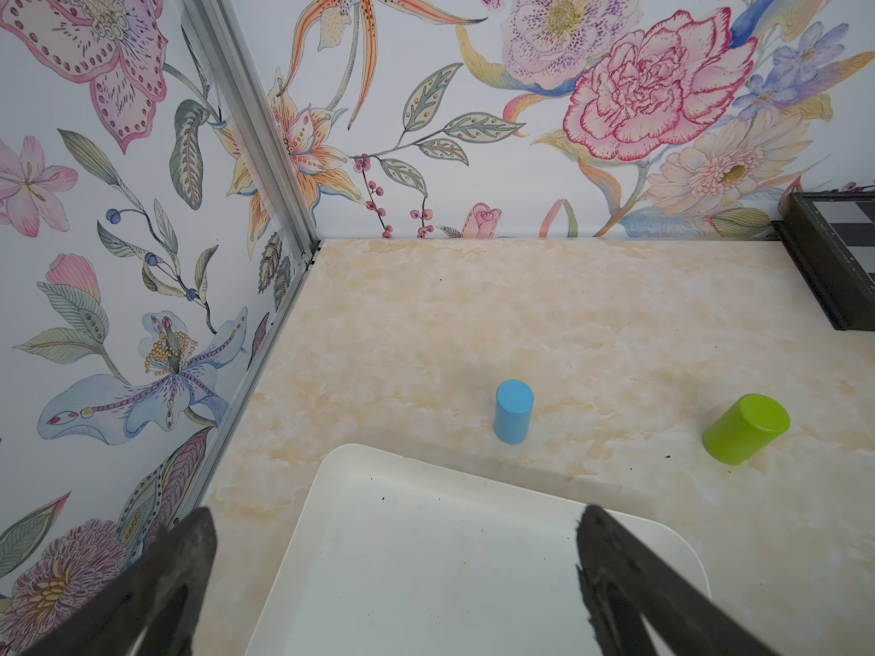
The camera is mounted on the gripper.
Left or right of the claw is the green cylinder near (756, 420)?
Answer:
right
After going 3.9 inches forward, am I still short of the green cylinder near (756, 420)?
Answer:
yes
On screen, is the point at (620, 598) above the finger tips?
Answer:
no
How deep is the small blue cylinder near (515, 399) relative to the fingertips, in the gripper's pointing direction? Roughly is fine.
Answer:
around 7 inches
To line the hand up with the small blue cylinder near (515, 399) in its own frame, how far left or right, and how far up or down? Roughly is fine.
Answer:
right by 4 inches and down by 4 inches
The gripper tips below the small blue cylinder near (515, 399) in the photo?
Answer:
yes
